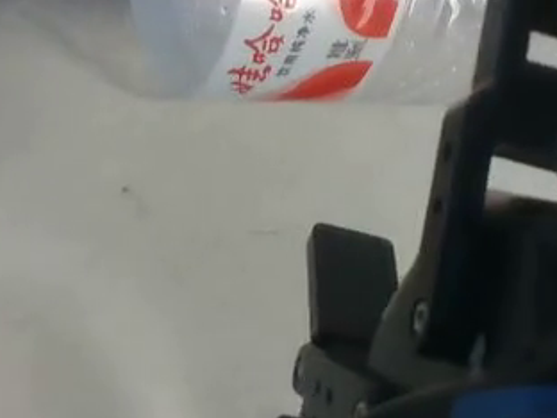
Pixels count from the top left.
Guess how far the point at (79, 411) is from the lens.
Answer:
0.462 m or so.
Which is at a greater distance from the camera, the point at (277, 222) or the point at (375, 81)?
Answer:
The point at (277, 222) is farther.
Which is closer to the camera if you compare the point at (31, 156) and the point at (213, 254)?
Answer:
The point at (31, 156).
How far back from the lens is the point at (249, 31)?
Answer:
Approximately 0.260 m.
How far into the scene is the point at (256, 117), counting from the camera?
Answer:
Depth: 0.379 m.
